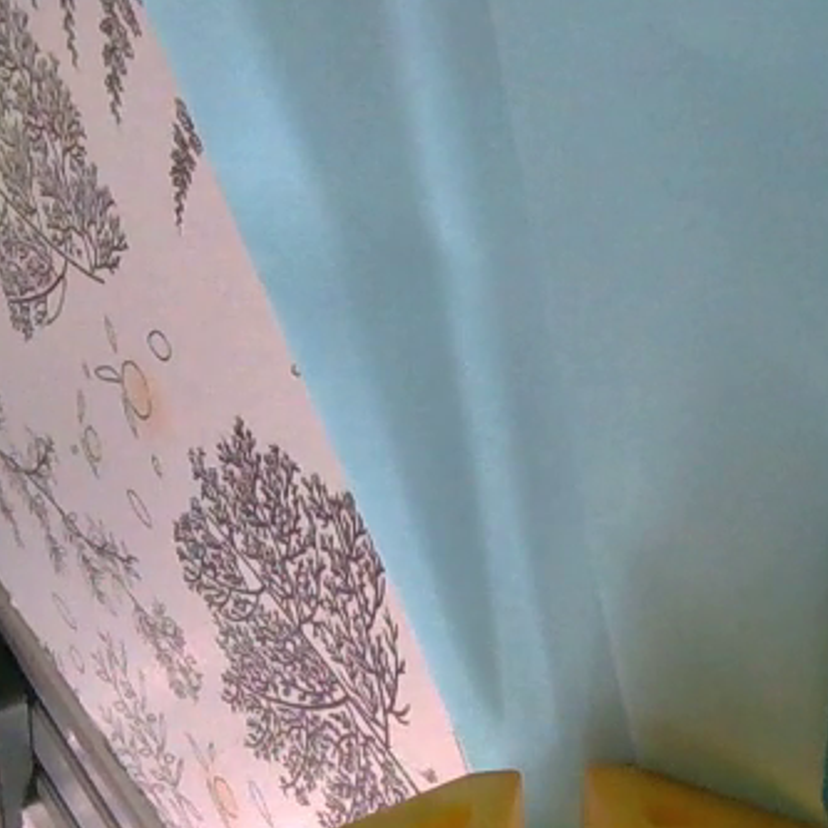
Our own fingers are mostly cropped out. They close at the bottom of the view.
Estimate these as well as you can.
What lateral correction lines the TCP up with the light-blue paper at (640, 282)? [cm] Answer: Right 0.6 centimeters
Does pointing the jaws straight at the light-blue paper at (640, 282) require an upward or a downward shift in the gripper camera image? Answer: Up
